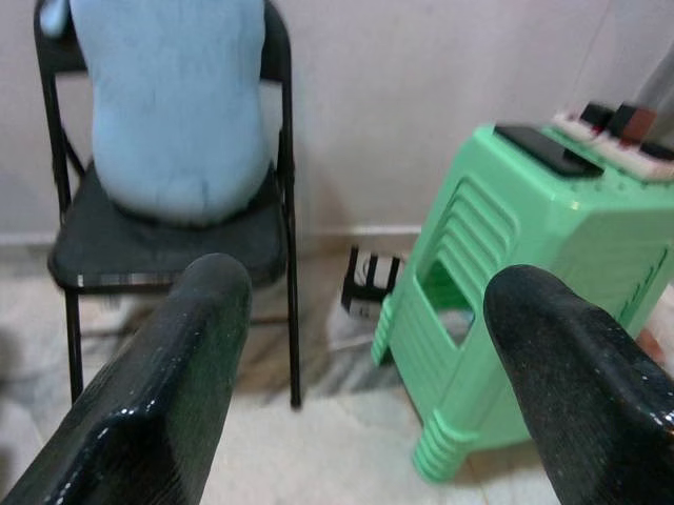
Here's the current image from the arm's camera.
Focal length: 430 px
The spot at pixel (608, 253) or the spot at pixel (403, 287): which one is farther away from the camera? The spot at pixel (403, 287) is the farther one.
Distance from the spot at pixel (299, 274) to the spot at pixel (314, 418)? Straight line: 17.1 in.
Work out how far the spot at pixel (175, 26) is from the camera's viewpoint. It's 26.5 in away.
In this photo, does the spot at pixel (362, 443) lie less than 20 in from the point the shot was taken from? No
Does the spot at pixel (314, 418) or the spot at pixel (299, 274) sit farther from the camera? The spot at pixel (299, 274) is the farther one.
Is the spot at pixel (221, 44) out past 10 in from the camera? Yes
